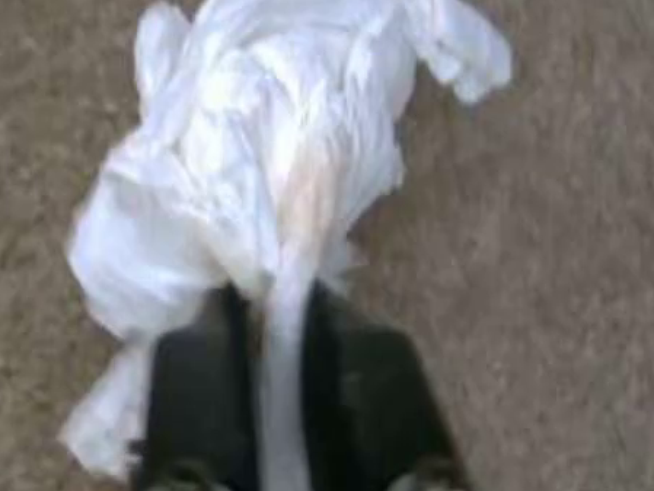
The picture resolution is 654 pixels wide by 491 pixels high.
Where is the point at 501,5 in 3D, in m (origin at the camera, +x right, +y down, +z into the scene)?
(0.042, -0.044, 0.189)

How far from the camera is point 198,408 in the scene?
96 millimetres

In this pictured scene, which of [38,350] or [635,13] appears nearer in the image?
[38,350]

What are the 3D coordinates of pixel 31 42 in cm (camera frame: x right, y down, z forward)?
(-6.3, -3.3, 14.7)

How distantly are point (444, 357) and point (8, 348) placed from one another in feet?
0.311

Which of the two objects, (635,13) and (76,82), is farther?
(635,13)

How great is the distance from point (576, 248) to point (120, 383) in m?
0.112

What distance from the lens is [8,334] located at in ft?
0.438

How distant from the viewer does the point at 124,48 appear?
6.03 inches

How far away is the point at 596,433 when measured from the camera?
0.568 feet

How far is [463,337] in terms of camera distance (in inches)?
6.57

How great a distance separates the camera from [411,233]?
0.549 feet

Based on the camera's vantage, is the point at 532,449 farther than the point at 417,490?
Yes

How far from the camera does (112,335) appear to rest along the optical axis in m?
0.137

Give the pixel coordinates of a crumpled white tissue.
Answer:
(265, 162)

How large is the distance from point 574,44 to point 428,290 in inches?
2.57

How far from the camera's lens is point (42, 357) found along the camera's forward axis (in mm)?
135

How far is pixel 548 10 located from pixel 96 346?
0.422 ft
